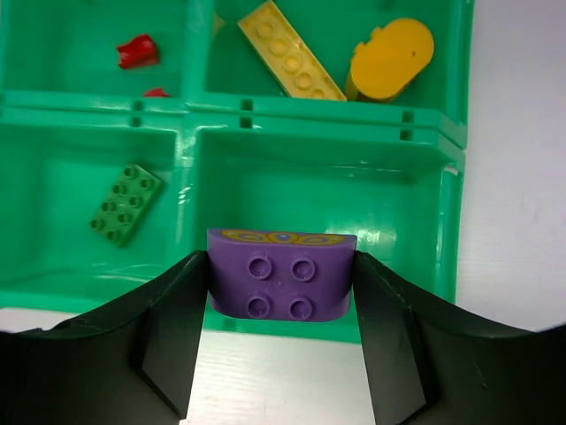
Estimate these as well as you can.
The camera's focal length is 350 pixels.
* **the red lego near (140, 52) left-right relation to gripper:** Left.
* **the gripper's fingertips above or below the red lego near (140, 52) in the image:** Below.
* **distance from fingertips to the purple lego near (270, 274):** 0.02m.
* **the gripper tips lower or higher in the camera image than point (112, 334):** Higher.
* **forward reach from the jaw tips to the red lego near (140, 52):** 0.19m.
